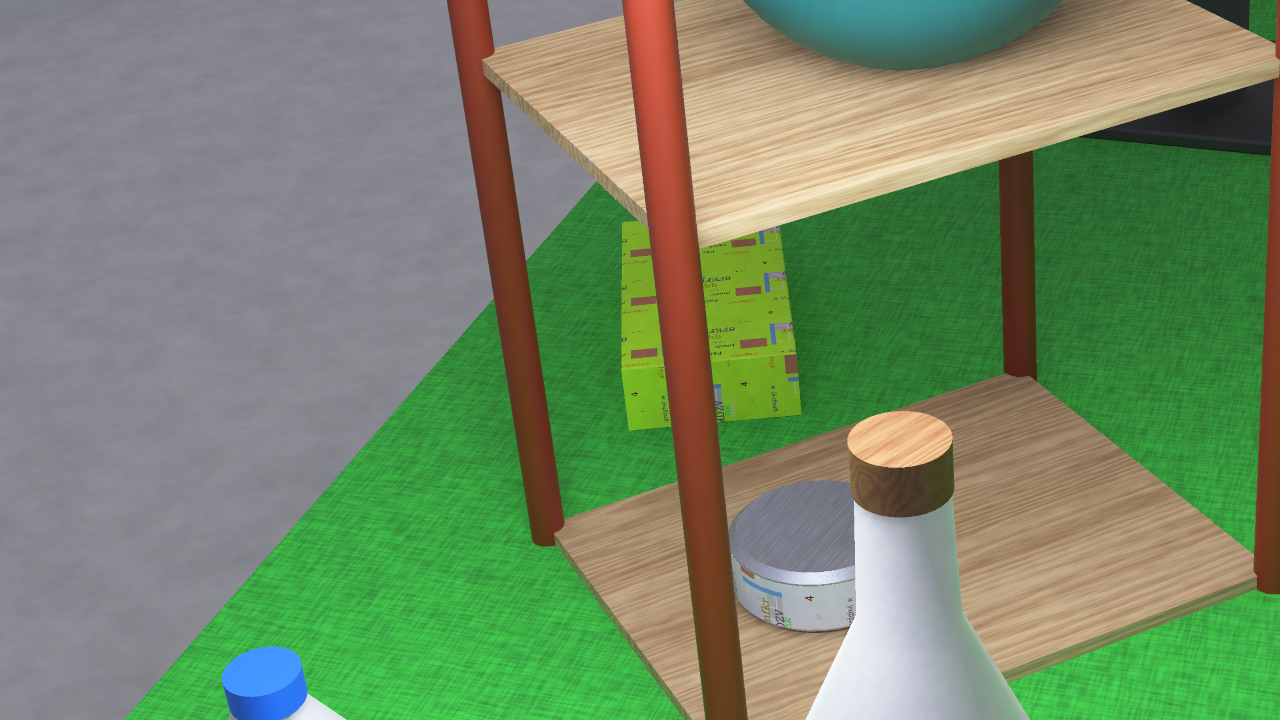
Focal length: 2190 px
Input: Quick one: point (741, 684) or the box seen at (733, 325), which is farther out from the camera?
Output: the box seen at (733, 325)
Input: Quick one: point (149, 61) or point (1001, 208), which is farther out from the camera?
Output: point (149, 61)
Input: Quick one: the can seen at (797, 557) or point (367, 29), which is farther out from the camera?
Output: point (367, 29)
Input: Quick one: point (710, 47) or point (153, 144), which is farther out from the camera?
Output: point (153, 144)
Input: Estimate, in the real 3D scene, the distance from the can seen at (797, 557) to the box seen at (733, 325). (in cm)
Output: 23.1 cm
